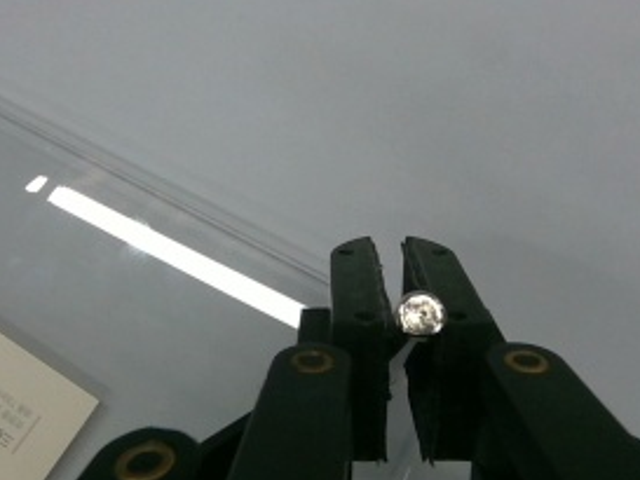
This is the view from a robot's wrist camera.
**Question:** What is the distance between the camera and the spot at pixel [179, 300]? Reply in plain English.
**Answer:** 13.3 centimetres from the camera.

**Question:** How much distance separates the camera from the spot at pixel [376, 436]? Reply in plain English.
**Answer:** Roughly 7.6 centimetres.

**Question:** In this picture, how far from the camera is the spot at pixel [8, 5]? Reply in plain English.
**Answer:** I'd estimate 17.4 centimetres.

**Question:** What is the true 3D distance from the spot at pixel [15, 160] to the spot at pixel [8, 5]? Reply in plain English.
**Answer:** ~6.1 centimetres

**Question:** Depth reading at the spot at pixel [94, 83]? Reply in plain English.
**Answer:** Roughly 16.1 centimetres from the viewpoint.

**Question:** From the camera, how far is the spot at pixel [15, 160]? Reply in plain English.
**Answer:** Estimated at 15.2 centimetres.

